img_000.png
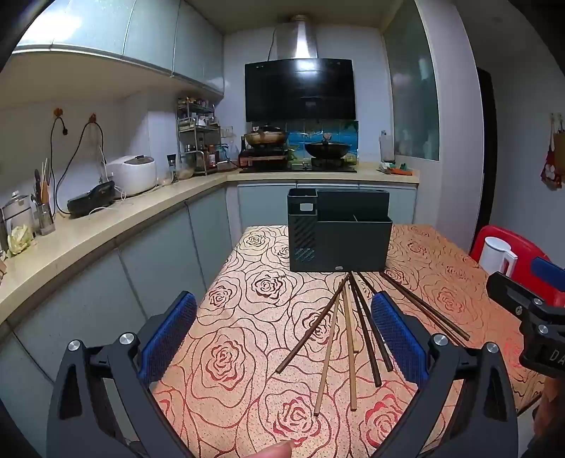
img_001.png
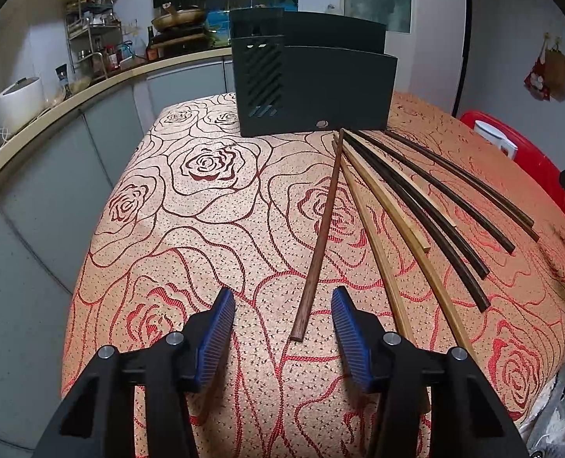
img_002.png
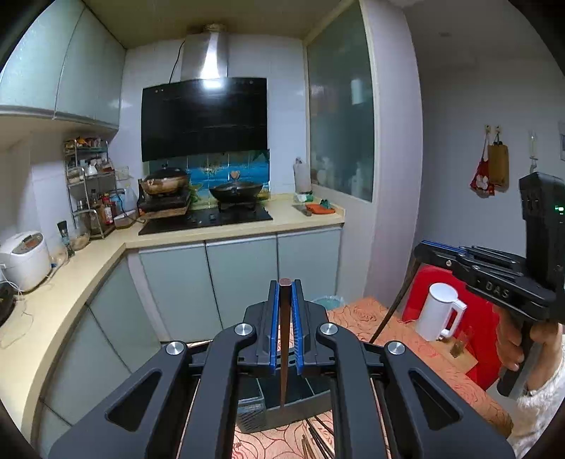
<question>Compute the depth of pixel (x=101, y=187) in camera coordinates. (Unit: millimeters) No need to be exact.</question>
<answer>1029</answer>
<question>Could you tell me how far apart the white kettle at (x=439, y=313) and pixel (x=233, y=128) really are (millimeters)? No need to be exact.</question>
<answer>1486</answer>
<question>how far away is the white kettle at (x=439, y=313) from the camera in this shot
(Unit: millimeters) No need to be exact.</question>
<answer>638</answer>
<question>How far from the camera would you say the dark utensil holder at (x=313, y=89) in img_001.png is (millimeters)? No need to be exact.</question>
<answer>249</answer>
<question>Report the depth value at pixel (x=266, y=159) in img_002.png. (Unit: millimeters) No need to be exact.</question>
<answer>1499</answer>
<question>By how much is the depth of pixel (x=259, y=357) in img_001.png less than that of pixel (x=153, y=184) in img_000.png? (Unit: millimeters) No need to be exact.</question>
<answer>918</answer>
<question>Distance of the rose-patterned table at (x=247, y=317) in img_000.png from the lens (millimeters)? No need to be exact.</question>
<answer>332</answer>
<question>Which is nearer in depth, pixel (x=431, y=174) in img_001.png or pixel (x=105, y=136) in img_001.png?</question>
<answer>pixel (x=431, y=174) in img_001.png</answer>
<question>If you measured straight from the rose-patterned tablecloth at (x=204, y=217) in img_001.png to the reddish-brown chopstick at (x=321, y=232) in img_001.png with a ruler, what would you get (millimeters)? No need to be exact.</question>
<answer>88</answer>
